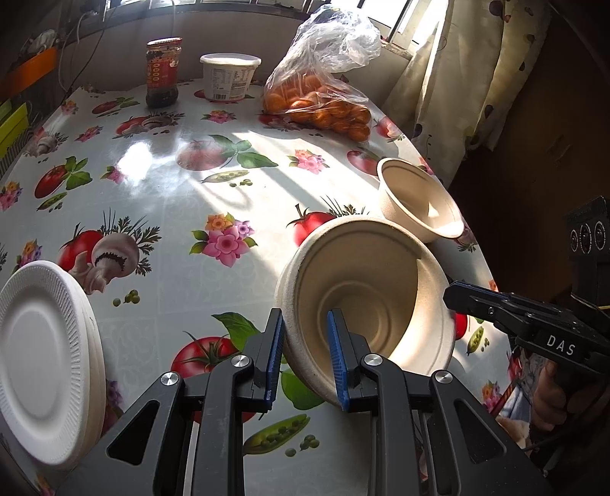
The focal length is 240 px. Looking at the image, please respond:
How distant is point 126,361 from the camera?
0.401 ft

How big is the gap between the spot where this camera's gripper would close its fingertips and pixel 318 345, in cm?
3.7

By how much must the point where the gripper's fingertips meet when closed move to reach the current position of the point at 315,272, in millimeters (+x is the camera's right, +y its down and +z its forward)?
(8, -24, 25)

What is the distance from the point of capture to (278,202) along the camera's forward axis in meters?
0.245

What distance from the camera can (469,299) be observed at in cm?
13.2

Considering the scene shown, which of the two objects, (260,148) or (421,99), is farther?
(421,99)

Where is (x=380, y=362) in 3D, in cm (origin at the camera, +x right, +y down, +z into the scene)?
(2.8, 3.9, 7.7)

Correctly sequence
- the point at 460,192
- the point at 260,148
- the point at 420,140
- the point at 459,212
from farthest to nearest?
1. the point at 460,192
2. the point at 420,140
3. the point at 260,148
4. the point at 459,212

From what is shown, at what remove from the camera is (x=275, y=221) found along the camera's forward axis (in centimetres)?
23.0

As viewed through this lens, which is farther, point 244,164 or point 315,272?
point 244,164

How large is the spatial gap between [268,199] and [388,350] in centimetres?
18.7

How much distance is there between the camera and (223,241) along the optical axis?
201mm

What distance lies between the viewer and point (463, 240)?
311 millimetres

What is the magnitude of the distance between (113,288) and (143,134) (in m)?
0.251

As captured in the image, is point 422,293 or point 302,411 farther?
point 422,293

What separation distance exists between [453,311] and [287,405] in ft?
0.463

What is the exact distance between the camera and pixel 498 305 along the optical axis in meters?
0.113

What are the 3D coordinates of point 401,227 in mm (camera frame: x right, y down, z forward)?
(75, -22, 168)

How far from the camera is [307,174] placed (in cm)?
28.6

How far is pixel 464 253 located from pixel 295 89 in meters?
0.387

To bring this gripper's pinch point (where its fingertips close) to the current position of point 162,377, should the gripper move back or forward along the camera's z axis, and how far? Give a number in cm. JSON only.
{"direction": "back", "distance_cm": 6.7}

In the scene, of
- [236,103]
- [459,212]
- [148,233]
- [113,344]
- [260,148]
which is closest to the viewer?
[113,344]

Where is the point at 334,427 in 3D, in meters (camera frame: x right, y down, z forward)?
(0.023, 0.127, 0.140)

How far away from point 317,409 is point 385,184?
0.219 meters

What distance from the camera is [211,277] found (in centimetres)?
18.0

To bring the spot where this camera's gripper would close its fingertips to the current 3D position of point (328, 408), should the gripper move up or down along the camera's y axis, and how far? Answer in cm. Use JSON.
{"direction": "down", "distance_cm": 7.9}

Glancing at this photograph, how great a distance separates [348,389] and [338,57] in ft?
1.388
